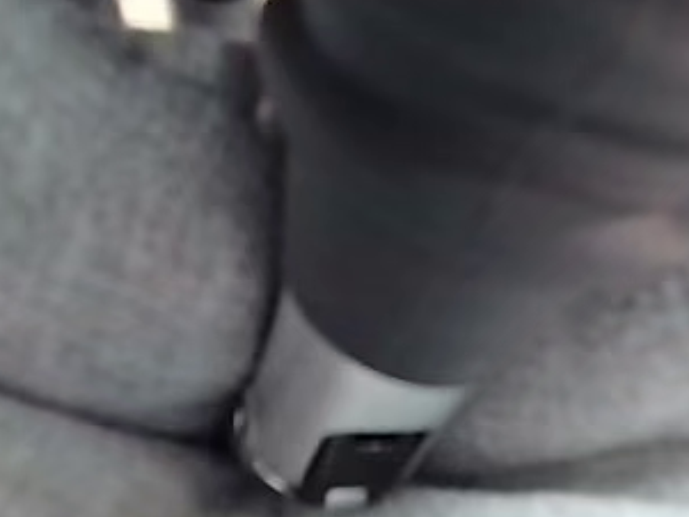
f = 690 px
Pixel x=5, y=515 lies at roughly 9.5 centimetres from the camera.
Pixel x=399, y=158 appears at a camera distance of 6.1 centimetres.
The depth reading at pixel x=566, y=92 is 5.4 centimetres.
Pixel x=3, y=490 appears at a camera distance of 9.6 centimetres.
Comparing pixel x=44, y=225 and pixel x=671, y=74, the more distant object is pixel x=44, y=225.
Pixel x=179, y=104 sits 9.8 centimetres from the camera.
